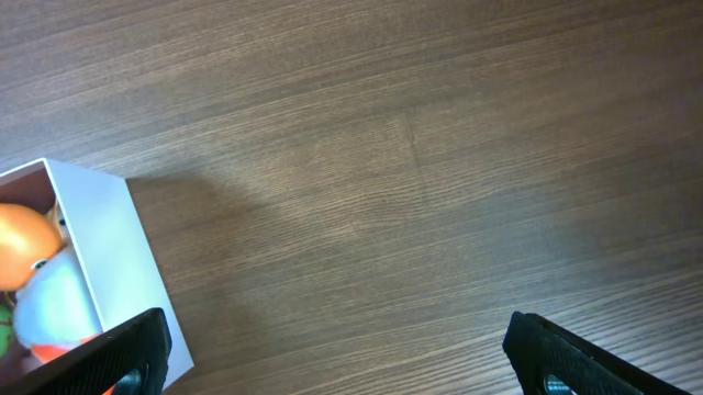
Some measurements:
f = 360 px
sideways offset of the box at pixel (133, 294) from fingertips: Left by 169mm.
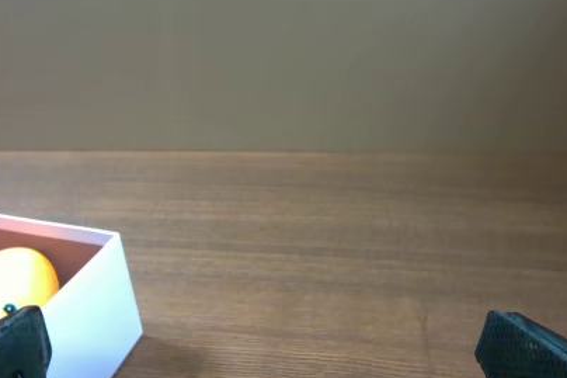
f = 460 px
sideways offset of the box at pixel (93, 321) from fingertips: Left by 116mm.
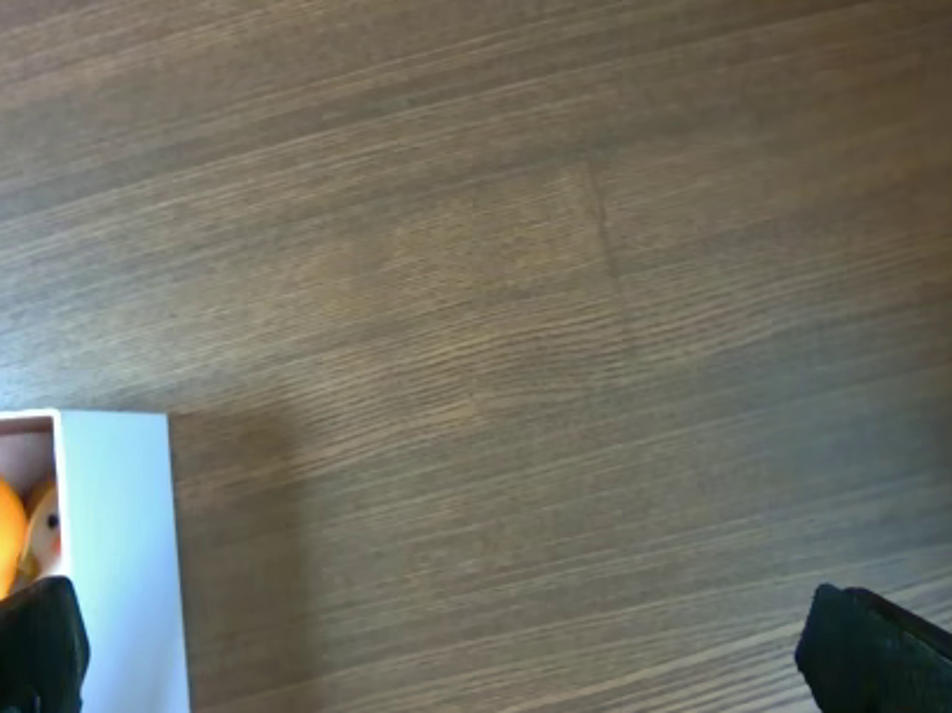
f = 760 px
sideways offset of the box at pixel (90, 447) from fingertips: Left by 131mm.
